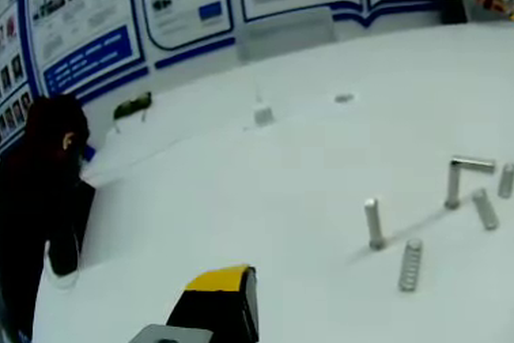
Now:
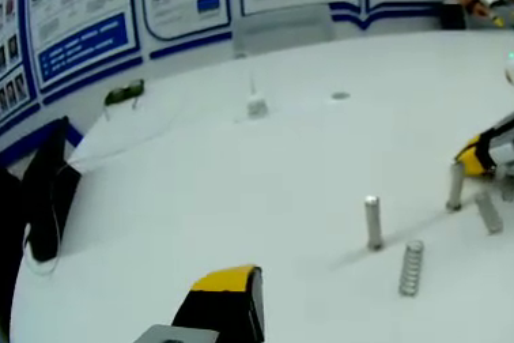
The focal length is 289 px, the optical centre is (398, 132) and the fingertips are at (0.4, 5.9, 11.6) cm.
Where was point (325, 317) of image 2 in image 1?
[330, 314]
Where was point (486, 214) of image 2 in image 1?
[483, 211]
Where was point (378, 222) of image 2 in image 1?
[378, 223]
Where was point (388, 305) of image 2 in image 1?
[389, 302]
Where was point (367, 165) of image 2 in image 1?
[370, 167]
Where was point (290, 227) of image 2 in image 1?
[296, 231]
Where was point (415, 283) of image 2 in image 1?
[413, 280]
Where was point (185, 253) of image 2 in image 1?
[195, 258]
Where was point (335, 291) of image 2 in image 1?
[339, 289]
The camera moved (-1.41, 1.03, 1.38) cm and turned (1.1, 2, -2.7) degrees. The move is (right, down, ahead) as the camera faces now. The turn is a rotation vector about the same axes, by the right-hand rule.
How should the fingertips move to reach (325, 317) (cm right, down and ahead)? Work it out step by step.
Match in image 1: (330, 314)
Lens distortion: too large to triangulate
Depth by eye ≈ 18.5 cm
Right of the camera ≈ -5.6 cm
Down from the camera ≈ 14.3 cm
From the fingertips = (right, down, depth) − fingertips = (-5.6, 14.3, 18.5) − (0.4, 5.9, 11.6) = (-6.0, 8.4, 6.9) cm
Is that point where the fingertips would close? no
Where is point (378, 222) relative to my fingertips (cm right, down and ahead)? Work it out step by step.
Match in image 1: (378, 223)
Lens distortion: small
Without the rotation = (378, 223) rotated by (-1.1, -2, 2.7) degrees = (363, 228)
Disparity in x = 363 − 378 = -15 px
Pixels from centre = 363 − 398 = -35 px
Depth = (focal length × move right − pixels from centre × move ahead) ÷ disparity = (289 × (-1.41) − (-35) × 1.38) ÷ (-15) = (-407.49 − (-48.3)) ÷ (-15) = -359.19 ÷ (-15) = 23.9 cm
Right of the camera ≈ -1.7 cm
Down from the camera ≈ 7.7 cm
From the fingertips = (right, down, depth) − fingertips = (-1.7, 7.7, 23.9) − (0.4, 5.9, 11.6) = (-2.1, 1.8, 12.3) cm
Is that point where the fingertips would close? no
